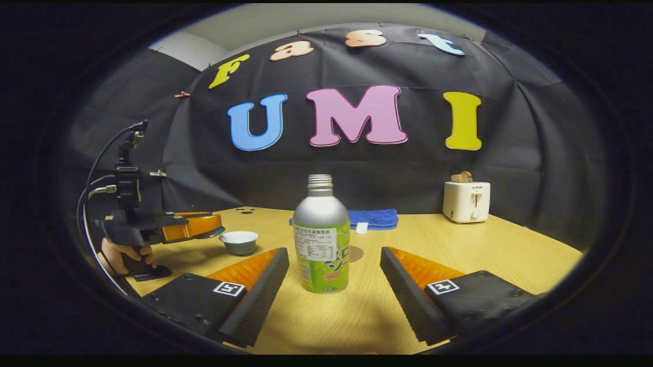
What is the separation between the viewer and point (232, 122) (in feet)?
2.41

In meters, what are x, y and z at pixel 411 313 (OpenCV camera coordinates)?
(0.045, 0.080, 0.066)

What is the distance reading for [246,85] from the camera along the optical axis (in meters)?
0.69

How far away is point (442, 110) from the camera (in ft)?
1.68

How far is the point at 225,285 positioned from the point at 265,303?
27mm

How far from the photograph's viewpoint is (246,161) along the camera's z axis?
0.76m

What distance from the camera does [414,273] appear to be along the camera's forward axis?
94 mm

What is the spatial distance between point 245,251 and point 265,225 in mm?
251

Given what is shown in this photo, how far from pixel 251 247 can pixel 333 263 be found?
210 millimetres

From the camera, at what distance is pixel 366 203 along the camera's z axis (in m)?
0.68

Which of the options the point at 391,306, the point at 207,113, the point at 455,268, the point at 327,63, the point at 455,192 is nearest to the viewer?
the point at 391,306

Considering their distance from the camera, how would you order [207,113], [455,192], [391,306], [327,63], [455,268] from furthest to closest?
[207,113] → [327,63] → [455,192] → [455,268] → [391,306]

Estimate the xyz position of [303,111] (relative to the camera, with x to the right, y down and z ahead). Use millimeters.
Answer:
(-94, -324, 674)

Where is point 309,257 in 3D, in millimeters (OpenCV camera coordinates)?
(-18, 89, 179)

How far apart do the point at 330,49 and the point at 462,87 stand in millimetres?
576

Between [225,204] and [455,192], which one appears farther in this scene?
[225,204]

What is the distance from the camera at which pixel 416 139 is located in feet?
1.89

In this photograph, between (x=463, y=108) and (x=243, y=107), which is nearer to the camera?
(x=463, y=108)

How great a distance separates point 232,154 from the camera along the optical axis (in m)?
0.77

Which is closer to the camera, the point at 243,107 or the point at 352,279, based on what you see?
the point at 352,279

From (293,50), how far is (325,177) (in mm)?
836

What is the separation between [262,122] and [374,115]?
1.505 feet

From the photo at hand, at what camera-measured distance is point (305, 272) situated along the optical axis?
19.1cm
